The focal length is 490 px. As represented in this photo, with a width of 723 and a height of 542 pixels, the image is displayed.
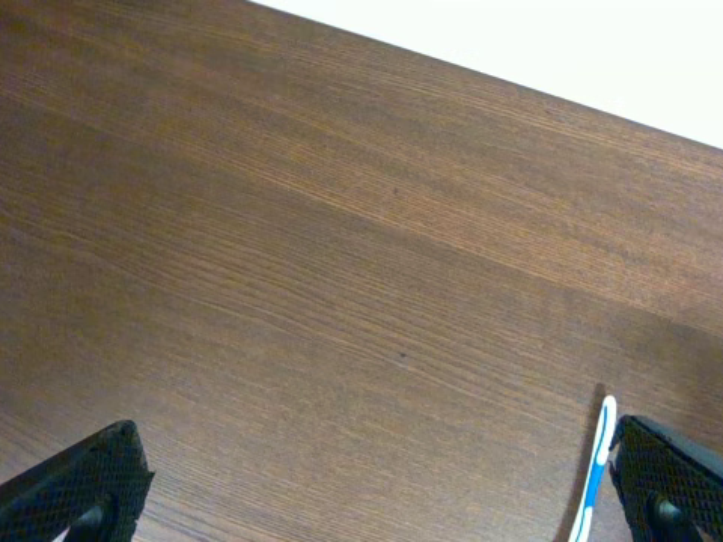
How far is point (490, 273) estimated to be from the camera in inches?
14.78

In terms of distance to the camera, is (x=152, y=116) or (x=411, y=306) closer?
(x=411, y=306)

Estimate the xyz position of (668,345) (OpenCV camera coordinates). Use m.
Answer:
(0.234, 0.057, 0.360)

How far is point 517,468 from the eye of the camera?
353mm

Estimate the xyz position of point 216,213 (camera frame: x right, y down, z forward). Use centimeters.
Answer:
(-11.5, -4.6, 39.4)

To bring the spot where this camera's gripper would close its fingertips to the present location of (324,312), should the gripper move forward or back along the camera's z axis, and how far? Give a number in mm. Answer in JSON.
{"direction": "forward", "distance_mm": 283}

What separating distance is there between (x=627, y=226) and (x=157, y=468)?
0.404 meters

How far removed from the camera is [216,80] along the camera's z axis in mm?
411

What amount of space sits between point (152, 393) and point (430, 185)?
10.46 inches

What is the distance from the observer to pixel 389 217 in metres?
0.386

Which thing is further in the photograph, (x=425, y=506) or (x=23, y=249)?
(x=23, y=249)

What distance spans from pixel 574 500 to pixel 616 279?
169mm

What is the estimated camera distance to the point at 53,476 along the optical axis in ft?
0.239

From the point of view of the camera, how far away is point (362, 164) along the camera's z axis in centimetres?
39.4

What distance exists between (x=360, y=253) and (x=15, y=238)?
0.274 metres

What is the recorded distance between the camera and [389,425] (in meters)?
0.362

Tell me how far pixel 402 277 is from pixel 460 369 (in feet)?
0.269

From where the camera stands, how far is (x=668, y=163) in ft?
1.250

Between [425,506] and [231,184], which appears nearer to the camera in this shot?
[425,506]

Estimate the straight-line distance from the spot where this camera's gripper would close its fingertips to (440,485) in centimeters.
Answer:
29.2

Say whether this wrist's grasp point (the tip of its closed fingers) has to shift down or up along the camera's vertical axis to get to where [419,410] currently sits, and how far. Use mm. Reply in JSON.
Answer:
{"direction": "down", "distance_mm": 70}

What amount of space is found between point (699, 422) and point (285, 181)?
1.204 feet

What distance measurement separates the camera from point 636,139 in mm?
385

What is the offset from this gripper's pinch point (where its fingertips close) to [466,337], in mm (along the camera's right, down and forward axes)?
(76, 17, 274)

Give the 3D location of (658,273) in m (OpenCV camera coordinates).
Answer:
(0.232, 0.002, 0.368)
